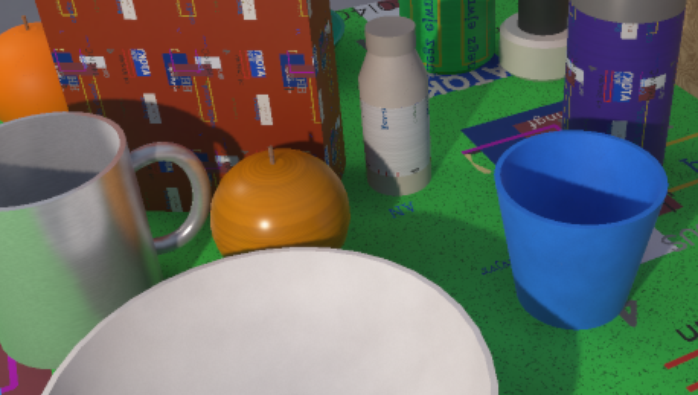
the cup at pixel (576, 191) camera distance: 46.4 centimetres.
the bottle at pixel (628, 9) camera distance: 44.6 centimetres.
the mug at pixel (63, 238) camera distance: 41.1 centimetres.
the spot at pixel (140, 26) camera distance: 47.9 centimetres.
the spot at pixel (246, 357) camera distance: 43.3 centimetres.
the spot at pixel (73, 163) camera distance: 48.2 centimetres.
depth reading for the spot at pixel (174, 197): 54.8 centimetres.
